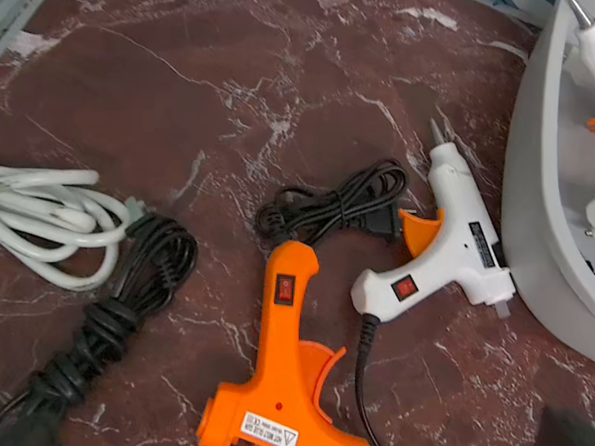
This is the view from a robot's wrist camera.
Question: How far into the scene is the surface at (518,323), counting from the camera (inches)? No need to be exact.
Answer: 14 inches

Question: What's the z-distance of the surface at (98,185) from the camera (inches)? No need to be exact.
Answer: 12 inches

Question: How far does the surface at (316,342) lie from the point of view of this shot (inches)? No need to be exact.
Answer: 11 inches

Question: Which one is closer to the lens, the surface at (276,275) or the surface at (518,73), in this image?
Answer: The surface at (276,275)

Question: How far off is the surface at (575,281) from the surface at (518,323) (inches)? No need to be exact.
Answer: 4 inches

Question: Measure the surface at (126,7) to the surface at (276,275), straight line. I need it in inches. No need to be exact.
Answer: 9 inches

